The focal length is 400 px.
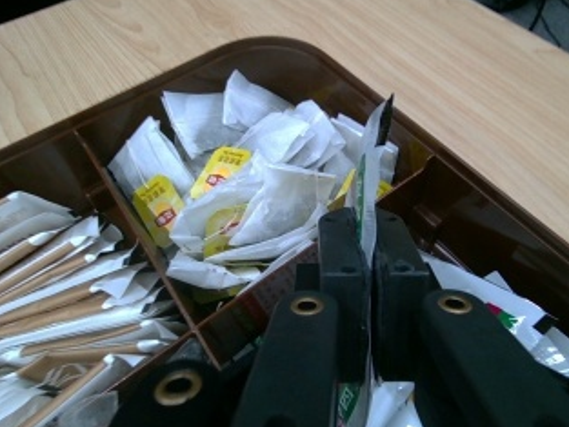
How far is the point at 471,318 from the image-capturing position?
63mm

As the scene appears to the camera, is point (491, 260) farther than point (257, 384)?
Yes

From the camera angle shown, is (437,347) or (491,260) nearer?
(437,347)

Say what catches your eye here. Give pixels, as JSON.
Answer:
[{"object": "thin flat sachet", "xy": [369, 180]}]

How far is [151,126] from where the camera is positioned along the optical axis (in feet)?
0.691

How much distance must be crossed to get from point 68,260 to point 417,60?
0.871 ft

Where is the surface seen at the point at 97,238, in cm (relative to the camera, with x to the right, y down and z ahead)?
(-9.0, 1.2, 20.1)

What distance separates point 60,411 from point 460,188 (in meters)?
0.173

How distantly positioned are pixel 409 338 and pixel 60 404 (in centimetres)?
12.6

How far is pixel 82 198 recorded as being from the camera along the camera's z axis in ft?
0.757

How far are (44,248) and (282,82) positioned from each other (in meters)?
0.152

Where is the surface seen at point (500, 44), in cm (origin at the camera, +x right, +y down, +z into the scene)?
(17.2, -13.5, 29.6)

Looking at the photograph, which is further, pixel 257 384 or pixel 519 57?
pixel 519 57

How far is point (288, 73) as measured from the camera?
9.13 inches

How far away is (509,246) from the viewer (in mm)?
158

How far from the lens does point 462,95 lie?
10.66 inches

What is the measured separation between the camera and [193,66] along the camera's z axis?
221 mm

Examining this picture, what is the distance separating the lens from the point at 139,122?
0.720 feet
